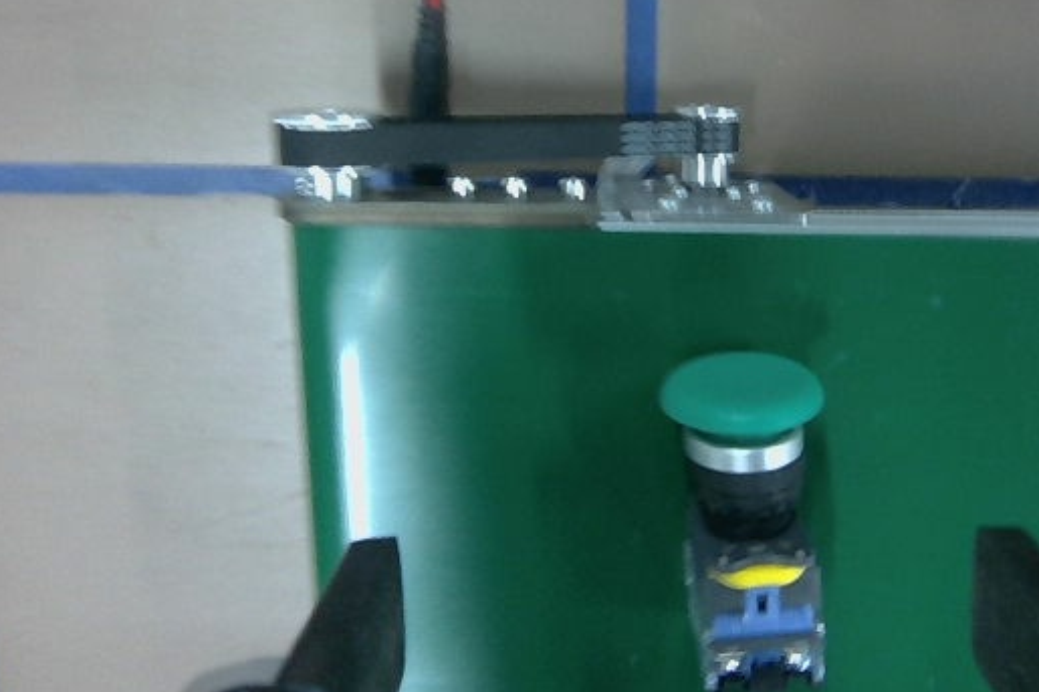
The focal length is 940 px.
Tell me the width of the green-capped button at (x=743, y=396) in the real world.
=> In reality, the green-capped button at (x=743, y=396) is 0.023 metres wide.
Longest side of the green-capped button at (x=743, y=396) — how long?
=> The span of the green-capped button at (x=743, y=396) along its longest direction is 0.043 metres.
